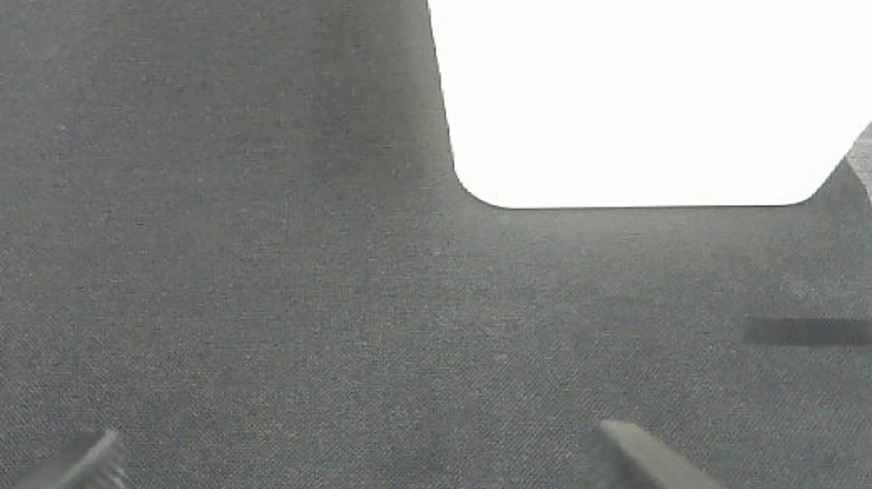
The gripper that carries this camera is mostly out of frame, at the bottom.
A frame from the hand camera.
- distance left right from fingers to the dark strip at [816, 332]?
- right: 24.1cm
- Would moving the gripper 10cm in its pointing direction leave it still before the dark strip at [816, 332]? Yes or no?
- yes
